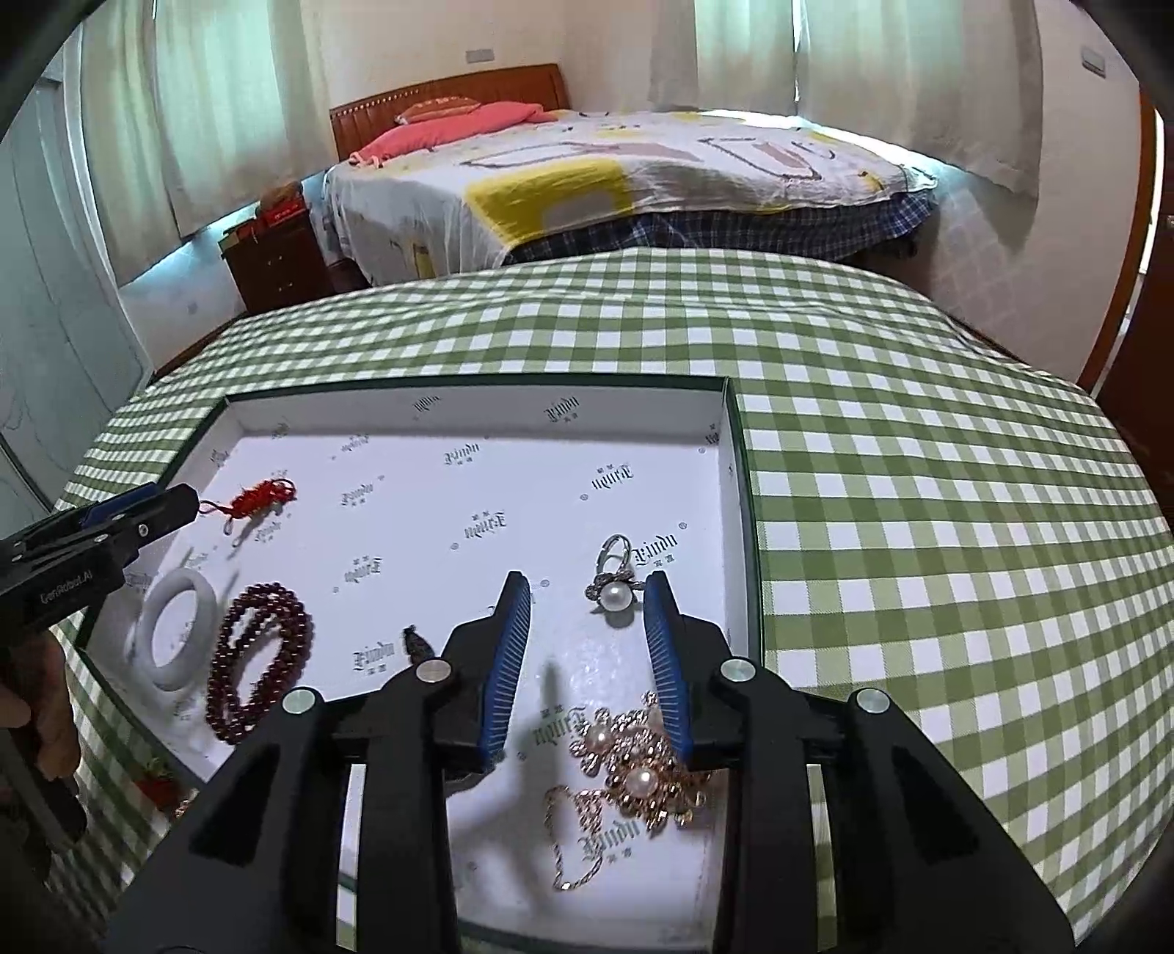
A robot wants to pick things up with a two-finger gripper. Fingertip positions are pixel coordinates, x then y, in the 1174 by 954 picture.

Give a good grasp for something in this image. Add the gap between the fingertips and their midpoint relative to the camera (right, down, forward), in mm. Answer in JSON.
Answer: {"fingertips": [[254, 536], [264, 478]], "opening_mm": 45, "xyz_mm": [-185, 18, 206]}

